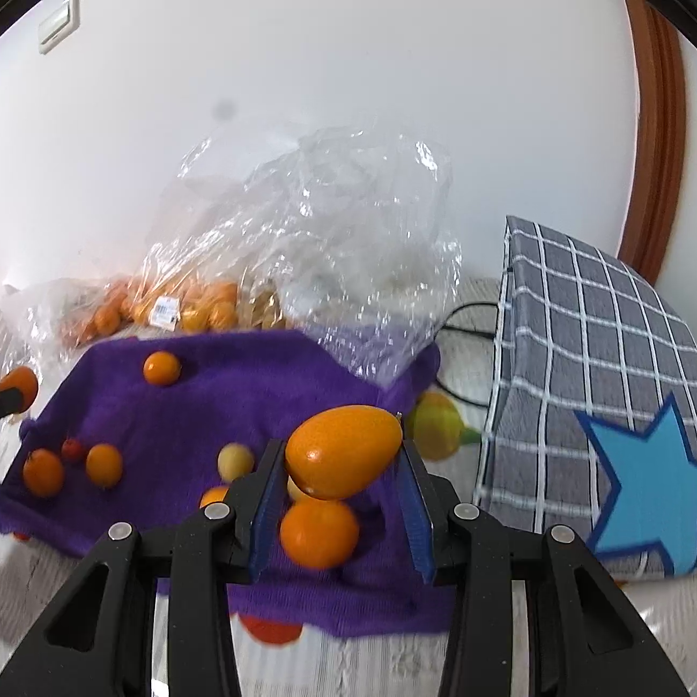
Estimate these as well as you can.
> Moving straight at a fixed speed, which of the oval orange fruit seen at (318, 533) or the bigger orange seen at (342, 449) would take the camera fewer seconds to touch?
the bigger orange
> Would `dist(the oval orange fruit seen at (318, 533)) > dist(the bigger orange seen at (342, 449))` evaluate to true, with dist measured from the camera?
yes
